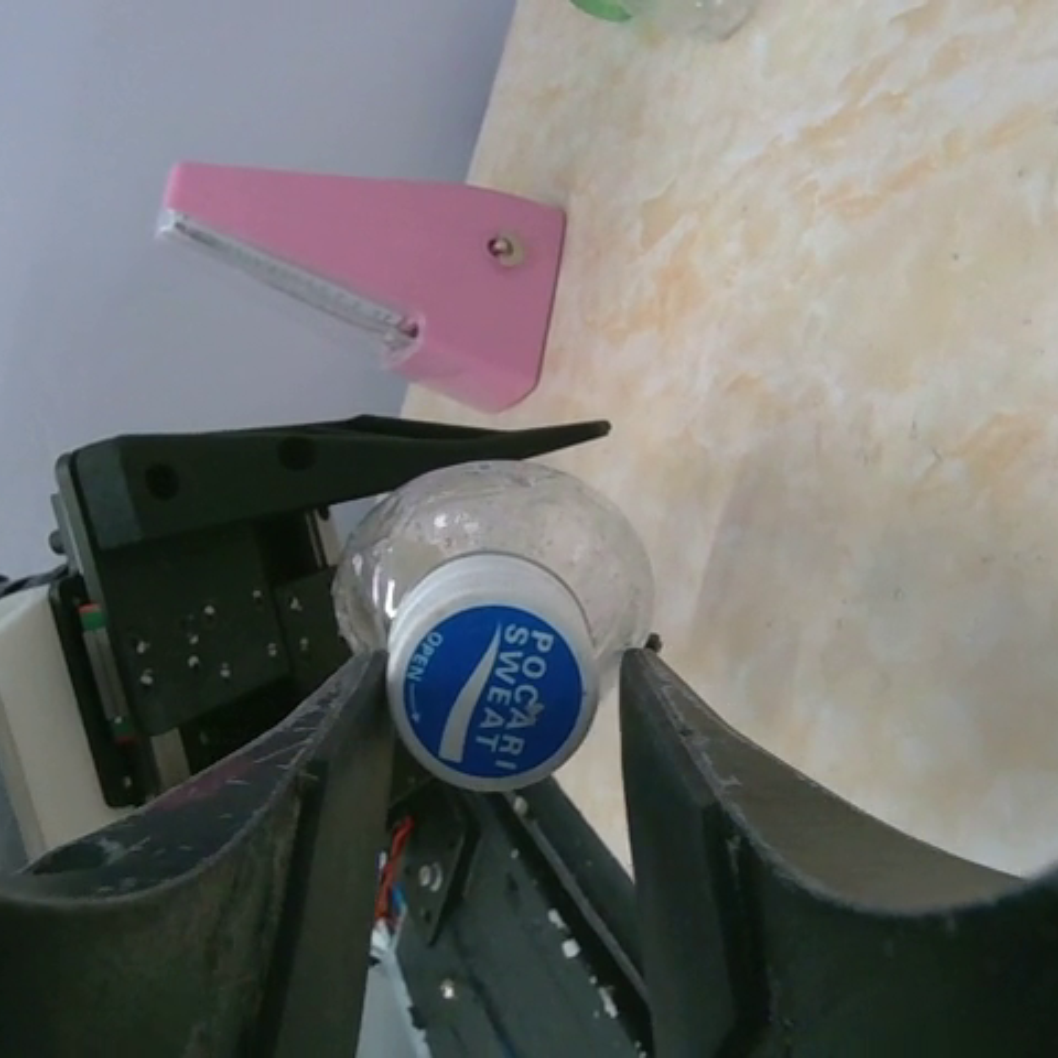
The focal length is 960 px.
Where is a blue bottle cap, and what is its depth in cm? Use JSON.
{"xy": [490, 673], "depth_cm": 12.9}
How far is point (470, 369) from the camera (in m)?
0.503
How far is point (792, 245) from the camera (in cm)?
33.3
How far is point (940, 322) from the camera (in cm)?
26.5
